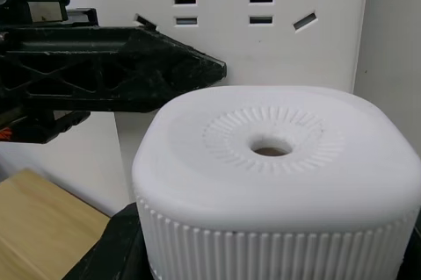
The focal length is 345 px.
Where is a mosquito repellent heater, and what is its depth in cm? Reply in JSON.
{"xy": [276, 220], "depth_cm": 5.6}
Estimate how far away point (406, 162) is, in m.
0.064
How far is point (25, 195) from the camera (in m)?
0.503
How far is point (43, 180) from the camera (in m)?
0.528
